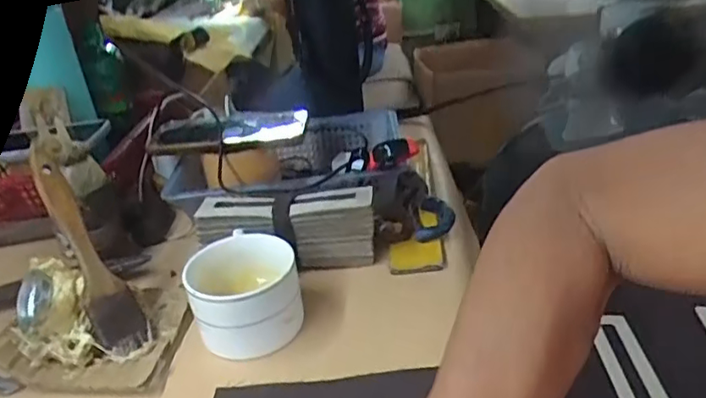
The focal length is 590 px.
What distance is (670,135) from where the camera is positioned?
0.26 m

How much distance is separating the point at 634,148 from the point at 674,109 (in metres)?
1.51

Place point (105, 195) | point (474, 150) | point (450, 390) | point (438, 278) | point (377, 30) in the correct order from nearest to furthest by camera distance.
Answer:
1. point (450, 390)
2. point (438, 278)
3. point (105, 195)
4. point (474, 150)
5. point (377, 30)

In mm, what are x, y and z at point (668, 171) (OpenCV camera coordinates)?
(139, -12, 259)

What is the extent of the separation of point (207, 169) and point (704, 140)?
0.49 meters

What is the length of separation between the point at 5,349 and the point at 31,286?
1.91 inches

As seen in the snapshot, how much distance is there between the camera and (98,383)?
424mm

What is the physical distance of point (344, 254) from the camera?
1.729ft

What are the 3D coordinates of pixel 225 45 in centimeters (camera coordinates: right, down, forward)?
(-36.8, -44.4, 169.7)

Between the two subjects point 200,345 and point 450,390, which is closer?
point 450,390

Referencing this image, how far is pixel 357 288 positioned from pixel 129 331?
186 millimetres

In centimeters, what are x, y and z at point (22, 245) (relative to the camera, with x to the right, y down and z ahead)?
(-35.0, 5.0, 62.2)

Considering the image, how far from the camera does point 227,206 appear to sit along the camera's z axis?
52.6 centimetres

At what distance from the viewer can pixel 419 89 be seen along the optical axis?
1.72m

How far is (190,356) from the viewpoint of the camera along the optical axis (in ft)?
1.49

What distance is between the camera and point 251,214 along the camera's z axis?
519 millimetres

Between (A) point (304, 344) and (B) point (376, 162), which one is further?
(B) point (376, 162)

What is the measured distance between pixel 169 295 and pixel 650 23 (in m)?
1.19

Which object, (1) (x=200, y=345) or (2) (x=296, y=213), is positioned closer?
(1) (x=200, y=345)

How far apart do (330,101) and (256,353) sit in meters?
0.40

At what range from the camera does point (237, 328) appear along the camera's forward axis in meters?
0.43

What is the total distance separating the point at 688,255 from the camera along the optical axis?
0.24m

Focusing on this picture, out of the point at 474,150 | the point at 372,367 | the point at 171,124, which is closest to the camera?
the point at 372,367
